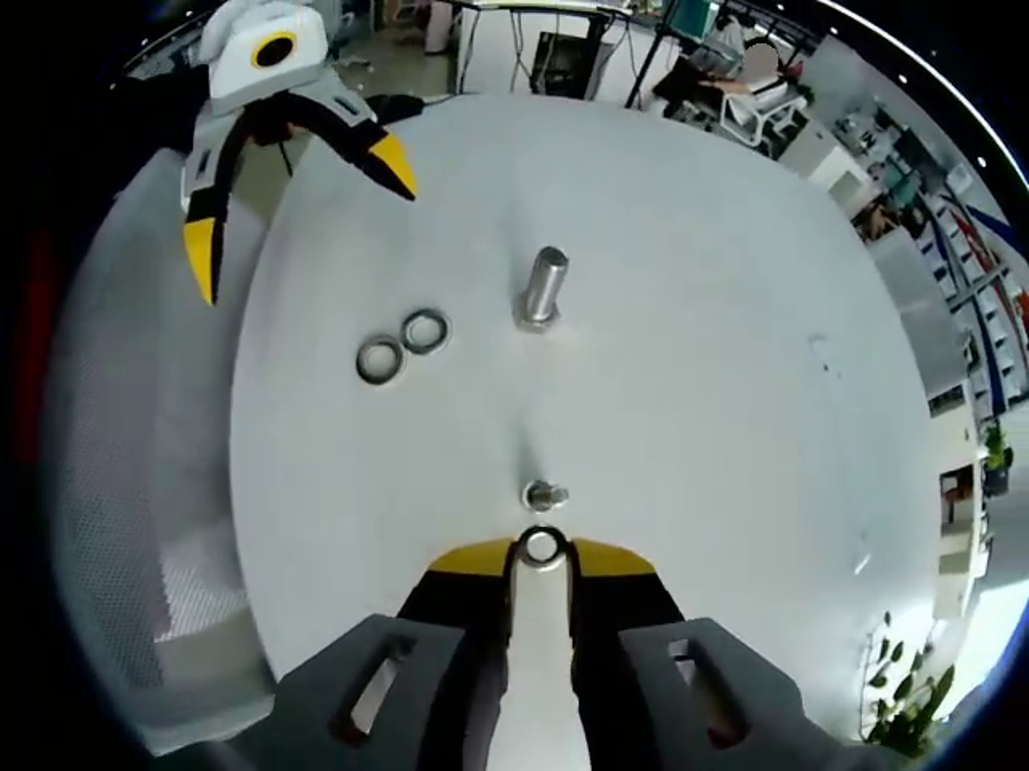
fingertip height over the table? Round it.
0.08 m
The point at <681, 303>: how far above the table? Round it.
0.00 m
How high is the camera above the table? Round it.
0.21 m
